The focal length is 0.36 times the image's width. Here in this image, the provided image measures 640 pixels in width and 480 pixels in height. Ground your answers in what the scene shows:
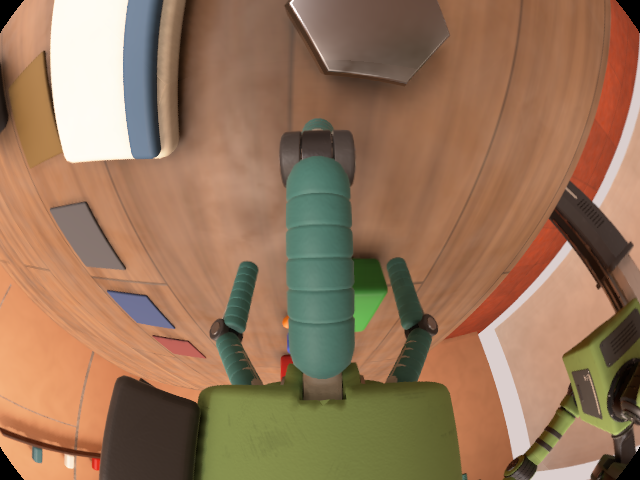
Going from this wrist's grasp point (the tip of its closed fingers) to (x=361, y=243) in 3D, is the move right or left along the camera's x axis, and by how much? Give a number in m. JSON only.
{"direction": "right", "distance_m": 0.033}

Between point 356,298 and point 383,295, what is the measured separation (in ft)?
0.072

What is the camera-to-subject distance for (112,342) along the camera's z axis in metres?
0.379

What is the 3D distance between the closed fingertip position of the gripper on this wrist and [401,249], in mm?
93

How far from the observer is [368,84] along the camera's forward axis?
0.101m

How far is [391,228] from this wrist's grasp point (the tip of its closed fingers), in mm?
69

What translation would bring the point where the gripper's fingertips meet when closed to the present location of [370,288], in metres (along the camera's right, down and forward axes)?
(0.038, 0.042, 0.036)

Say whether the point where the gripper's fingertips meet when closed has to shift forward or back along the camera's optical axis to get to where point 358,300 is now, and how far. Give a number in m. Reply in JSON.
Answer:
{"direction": "forward", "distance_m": 0.040}

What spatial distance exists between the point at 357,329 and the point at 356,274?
2.80 inches

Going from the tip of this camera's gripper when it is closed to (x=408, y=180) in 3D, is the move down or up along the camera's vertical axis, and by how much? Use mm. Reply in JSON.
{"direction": "up", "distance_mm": 35}

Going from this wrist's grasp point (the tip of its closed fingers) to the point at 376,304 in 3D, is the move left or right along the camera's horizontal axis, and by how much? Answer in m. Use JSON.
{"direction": "right", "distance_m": 0.046}

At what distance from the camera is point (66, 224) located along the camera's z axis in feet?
0.431

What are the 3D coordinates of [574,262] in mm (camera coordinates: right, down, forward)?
(3362, 297, 1667)

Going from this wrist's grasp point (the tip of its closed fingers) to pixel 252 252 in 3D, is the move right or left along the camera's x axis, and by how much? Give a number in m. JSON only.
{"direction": "left", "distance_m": 0.056}

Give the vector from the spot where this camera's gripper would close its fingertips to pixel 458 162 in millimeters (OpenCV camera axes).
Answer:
(96, -49, 2)

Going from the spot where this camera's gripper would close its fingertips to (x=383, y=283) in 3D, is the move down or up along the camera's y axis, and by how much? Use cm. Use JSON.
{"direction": "down", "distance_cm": 3.9}

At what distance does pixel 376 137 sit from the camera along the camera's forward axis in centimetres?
12.3

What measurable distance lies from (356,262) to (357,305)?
3.5 cm

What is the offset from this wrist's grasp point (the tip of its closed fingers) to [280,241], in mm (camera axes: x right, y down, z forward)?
(-31, 6, 43)

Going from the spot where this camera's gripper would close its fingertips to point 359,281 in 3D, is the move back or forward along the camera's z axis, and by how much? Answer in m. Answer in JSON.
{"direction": "forward", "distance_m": 0.039}
